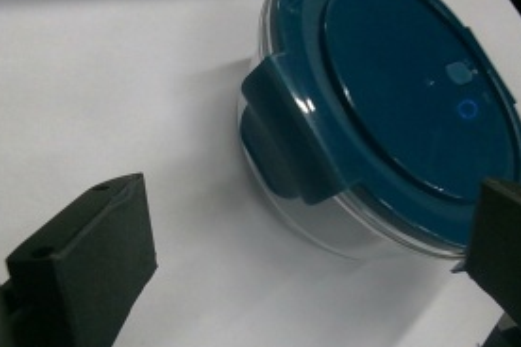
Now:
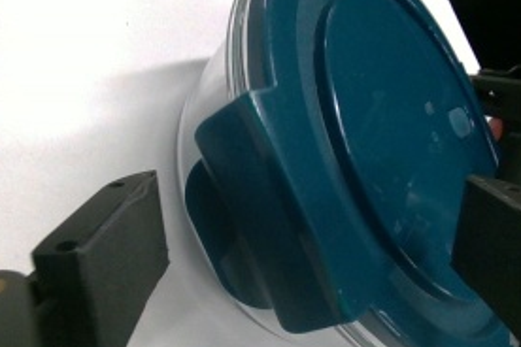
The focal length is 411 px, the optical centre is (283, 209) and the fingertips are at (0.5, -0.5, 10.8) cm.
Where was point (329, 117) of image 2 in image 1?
[329, 70]
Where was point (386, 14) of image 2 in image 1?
out of view
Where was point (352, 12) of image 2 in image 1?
out of view
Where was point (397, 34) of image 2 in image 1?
[393, 11]
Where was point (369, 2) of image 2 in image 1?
out of view
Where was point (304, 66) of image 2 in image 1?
[309, 39]
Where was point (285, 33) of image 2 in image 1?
[294, 19]
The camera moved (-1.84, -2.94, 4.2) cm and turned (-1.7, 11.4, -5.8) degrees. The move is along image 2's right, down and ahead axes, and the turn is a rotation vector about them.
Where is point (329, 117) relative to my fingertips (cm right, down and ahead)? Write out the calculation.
Match in image 1: (329, 70)
Lens distortion: small
With the camera's turn undone = (329, 70) rotated by (1.7, -11.4, 5.8) degrees = (262, 58)
Parallax in x = 262 - 329 = -67 px
Pixels from centre = 262 - 283 = -21 px
Depth = (focal length × move right - pixels from centre × move ahead) / parallax = (411 × (-1.84) - (-21) × 4.2) / (-67) = (-756.24 - (-88.2)) / (-67) = -668.04 / (-67) = 10.0 cm
Right of the camera = (x - centre x) × depth / focal length = (329 - 283) × 10.0 / 411 = 1.1 cm
Down from the camera = (y - centre y) × depth / focal length = (117 - 209) × 10.0 / 411 = -2.2 cm
Offset = (right, down, depth) - fingertips = (1.1, -2.2, 10.0) - (0.5, -0.5, 10.8) = (0.6, -1.7, -0.8) cm
Between the fingers? no
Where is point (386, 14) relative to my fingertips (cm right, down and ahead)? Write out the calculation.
Match in image 1: out of view, so can't triangulate
Depth by eye ≈ 12.9 cm
Right of the camera = (x - centre x) × depth / focal length = (386 - 283) × 12.9 / 411 = 3.2 cm
Down from the camera = (y - centre y) × depth / focal length = (14 - 209) × 12.9 / 411 = -6.1 cm
Offset = (right, down, depth) - fingertips = (3.2, -6.1, 12.9) - (0.5, -0.5, 10.8) = (2.7, -5.6, 2.1) cm
Between the fingers? no
